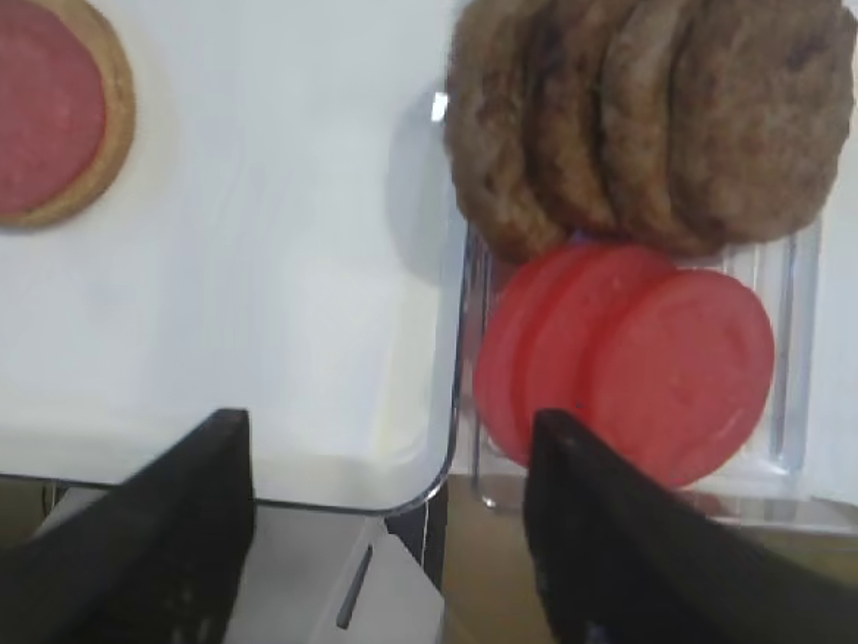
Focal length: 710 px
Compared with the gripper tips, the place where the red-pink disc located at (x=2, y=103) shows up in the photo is higher.
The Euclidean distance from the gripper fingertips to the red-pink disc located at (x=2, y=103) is 22.5 centimeters.
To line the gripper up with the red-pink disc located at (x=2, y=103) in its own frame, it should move 14.1 centimeters to the left and 4.3 centimeters up.
